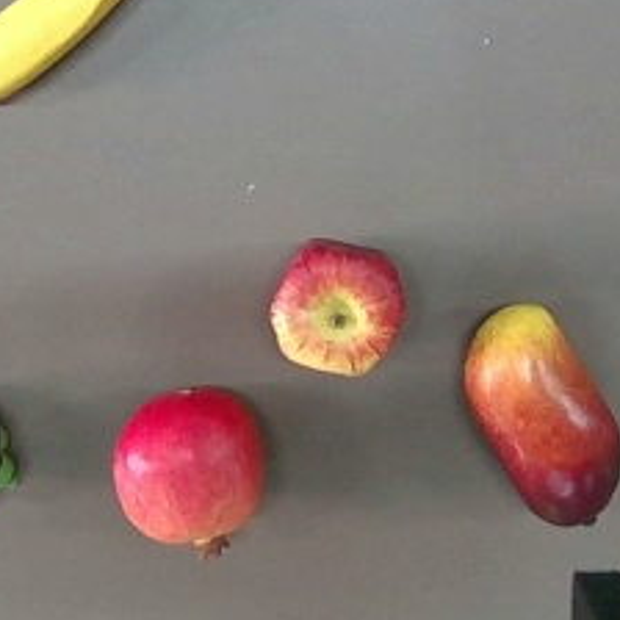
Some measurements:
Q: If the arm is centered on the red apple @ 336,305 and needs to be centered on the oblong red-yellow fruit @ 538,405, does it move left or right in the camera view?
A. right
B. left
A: A.
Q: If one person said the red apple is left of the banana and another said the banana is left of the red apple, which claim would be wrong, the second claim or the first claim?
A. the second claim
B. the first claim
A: B.
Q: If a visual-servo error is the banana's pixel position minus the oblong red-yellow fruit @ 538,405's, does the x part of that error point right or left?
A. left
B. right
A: A.
